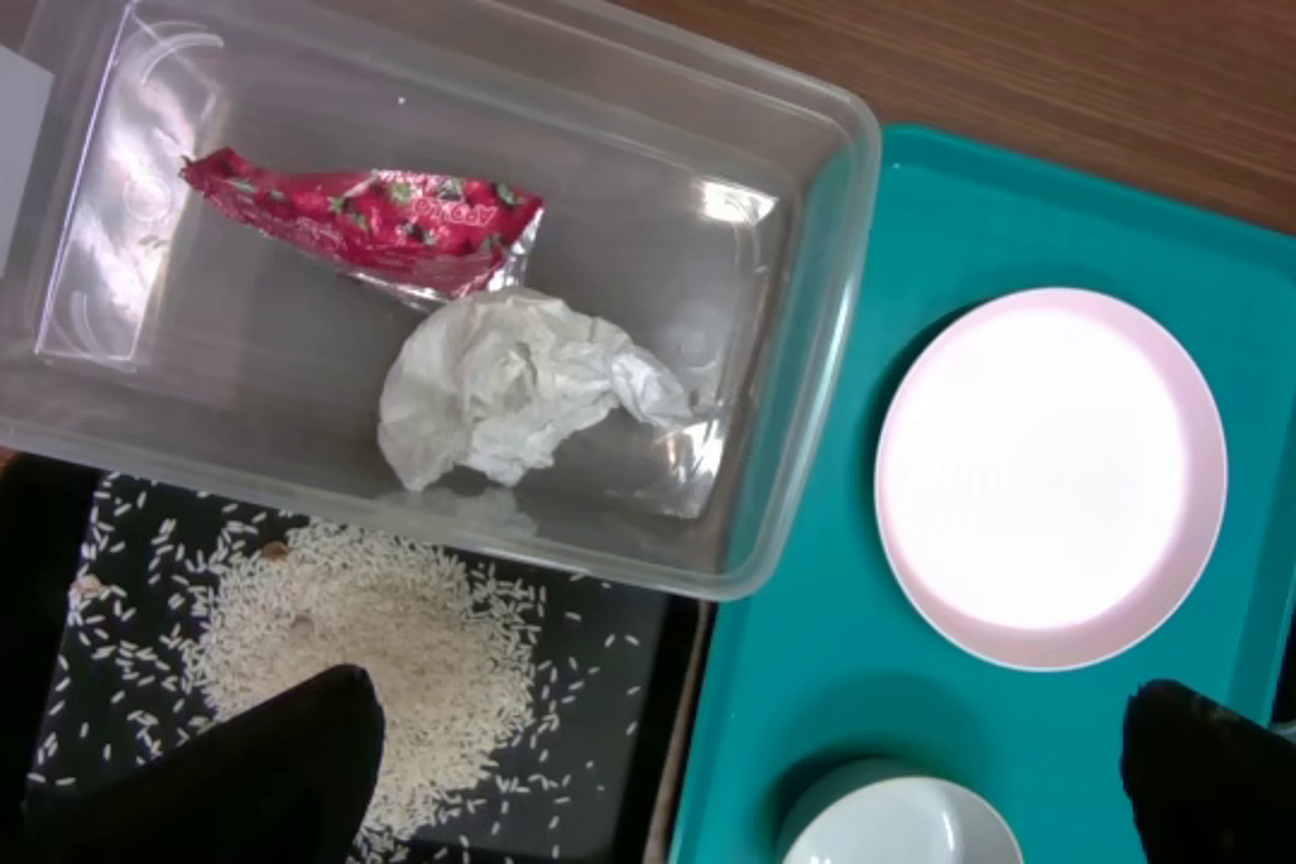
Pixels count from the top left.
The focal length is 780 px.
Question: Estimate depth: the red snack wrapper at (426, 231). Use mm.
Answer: Approximately 326 millimetres.

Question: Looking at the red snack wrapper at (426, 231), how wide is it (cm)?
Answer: About 4.2 centimetres, judging by the image.

